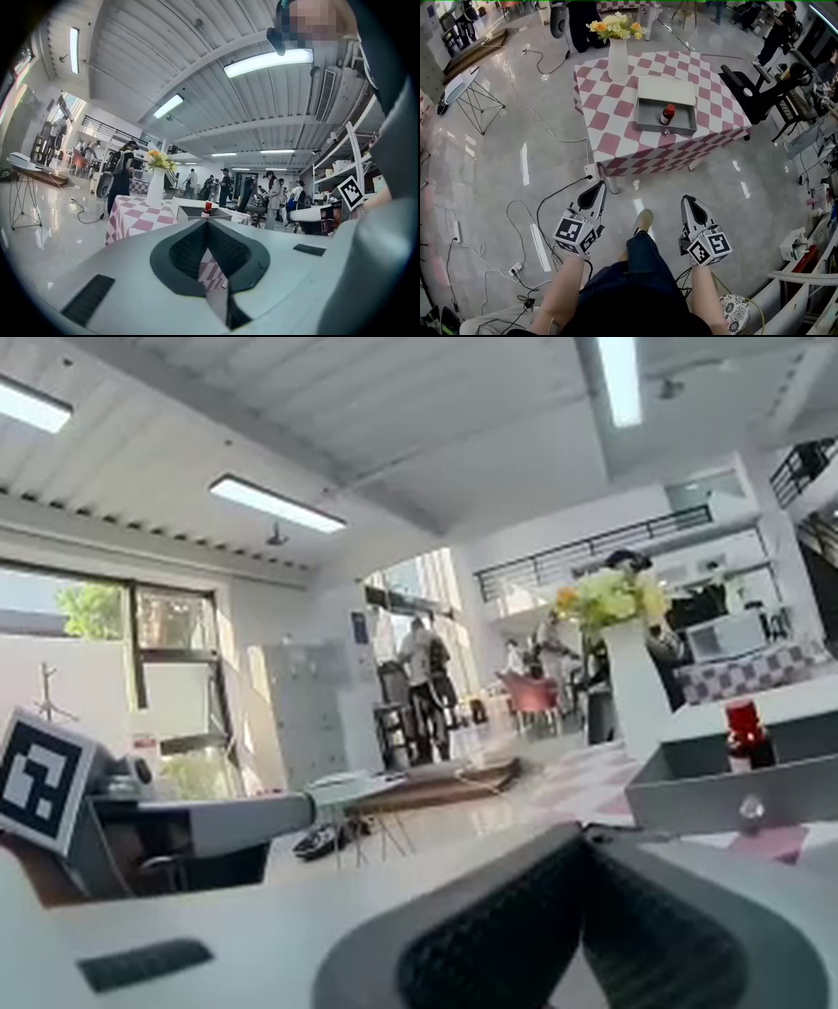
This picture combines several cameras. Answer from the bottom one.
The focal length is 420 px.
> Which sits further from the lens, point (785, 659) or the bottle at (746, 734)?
point (785, 659)
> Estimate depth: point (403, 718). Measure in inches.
233.4
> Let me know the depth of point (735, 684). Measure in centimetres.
182.8
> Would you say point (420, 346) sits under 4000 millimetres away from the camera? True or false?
True
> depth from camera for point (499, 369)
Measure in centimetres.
231.4
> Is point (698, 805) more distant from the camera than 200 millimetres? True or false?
True
